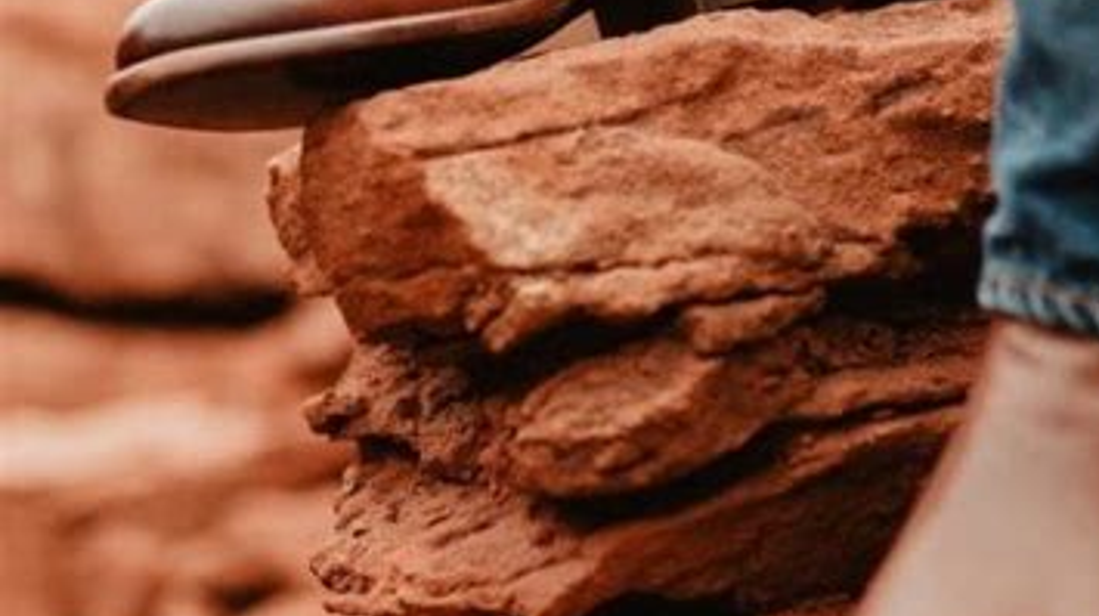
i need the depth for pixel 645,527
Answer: 1.60 meters
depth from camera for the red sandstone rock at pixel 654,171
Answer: 1.62 meters
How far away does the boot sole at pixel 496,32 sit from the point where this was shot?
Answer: 1.61 meters
